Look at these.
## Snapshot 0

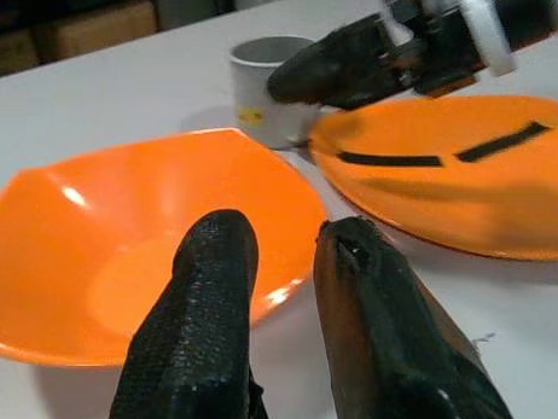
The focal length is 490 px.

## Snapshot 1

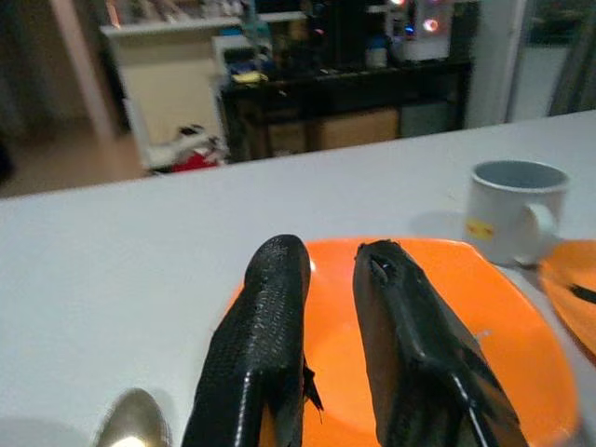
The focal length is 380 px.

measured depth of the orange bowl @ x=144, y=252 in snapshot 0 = 13 inches
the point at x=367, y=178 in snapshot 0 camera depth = 15 inches
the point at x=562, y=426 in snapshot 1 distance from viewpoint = 7 inches
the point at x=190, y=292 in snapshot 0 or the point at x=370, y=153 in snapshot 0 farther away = The point at x=370, y=153 in snapshot 0
